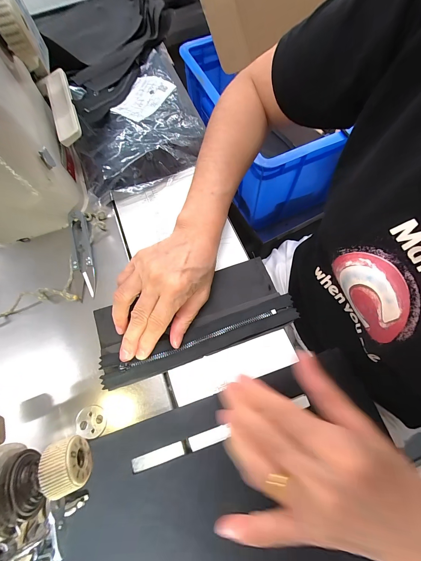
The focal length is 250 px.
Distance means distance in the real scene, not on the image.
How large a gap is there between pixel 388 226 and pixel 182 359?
0.205 metres

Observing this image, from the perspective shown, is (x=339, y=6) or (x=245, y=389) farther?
(x=339, y=6)

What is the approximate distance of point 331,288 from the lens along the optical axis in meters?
0.275

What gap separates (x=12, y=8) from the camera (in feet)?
0.640

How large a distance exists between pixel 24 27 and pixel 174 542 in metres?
0.434

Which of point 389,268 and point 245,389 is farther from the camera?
point 389,268

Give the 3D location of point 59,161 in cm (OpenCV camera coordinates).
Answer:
(-16.2, -12.8, 26.4)

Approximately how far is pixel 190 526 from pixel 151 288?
7.40 inches

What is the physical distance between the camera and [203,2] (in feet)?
1.447

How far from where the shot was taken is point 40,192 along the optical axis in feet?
0.812

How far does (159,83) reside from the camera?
1.079ft

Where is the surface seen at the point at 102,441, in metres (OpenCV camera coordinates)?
(-0.090, 0.133, 0.206)

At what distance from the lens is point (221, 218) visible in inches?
10.11

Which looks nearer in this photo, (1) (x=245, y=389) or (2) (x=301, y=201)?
(1) (x=245, y=389)

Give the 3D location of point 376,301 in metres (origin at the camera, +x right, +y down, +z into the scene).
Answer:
(0.136, 0.017, 0.205)

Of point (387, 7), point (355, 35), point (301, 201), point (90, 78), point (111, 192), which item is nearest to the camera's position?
point (387, 7)

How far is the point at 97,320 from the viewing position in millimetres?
247

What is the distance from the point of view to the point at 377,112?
197 mm

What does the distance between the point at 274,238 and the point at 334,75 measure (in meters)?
0.363

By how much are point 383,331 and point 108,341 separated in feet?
0.805

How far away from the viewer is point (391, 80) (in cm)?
18.4

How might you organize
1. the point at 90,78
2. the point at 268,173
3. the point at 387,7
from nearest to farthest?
the point at 387,7 < the point at 90,78 < the point at 268,173

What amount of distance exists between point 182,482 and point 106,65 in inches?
19.89
